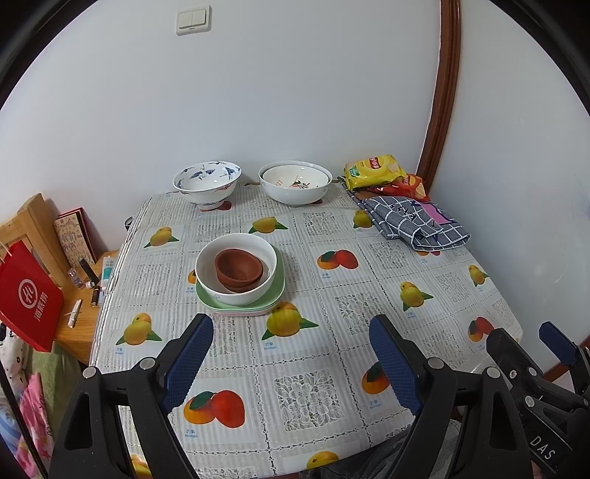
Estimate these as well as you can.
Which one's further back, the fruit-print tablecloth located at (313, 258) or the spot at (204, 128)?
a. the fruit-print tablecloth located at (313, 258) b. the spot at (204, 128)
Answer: b
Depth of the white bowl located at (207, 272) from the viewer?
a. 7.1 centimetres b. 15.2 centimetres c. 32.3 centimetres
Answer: c
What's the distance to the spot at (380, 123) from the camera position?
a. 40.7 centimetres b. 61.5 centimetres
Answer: b
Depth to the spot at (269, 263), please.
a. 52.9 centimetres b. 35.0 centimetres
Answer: b
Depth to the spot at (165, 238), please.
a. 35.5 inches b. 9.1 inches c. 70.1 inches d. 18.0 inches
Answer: d
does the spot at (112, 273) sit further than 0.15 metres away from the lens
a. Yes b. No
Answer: a
